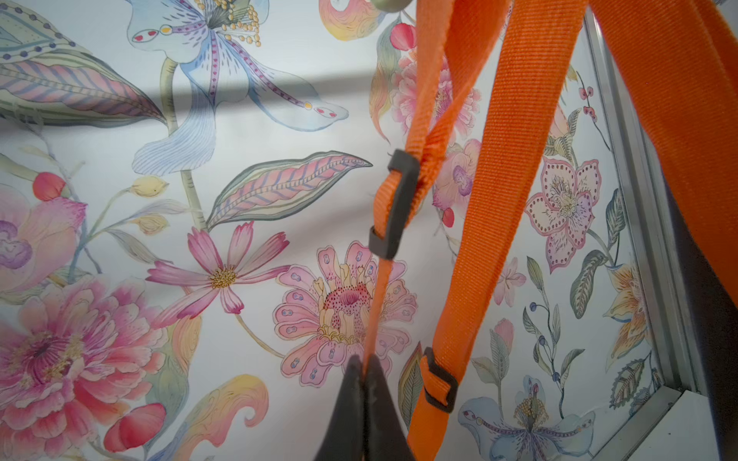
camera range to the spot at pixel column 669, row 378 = 16.3 inches
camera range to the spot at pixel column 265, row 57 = 9.7 inches
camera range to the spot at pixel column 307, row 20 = 10.3 inches
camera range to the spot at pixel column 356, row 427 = 2.5 inches
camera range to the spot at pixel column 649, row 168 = 15.4 inches
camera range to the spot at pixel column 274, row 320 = 9.2 inches
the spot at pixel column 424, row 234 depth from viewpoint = 11.6 inches
